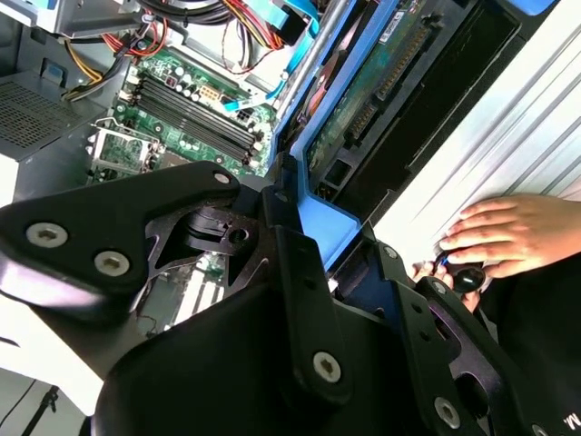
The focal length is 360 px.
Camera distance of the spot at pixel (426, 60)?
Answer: 118 millimeters, roughly.
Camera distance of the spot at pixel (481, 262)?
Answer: 461 millimeters, roughly.
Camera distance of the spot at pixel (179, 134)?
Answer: 402 millimeters, roughly.
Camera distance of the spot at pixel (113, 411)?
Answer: 51 millimeters, roughly.
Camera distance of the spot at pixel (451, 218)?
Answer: 472 millimeters, roughly.
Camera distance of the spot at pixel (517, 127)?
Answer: 408 millimeters, roughly.
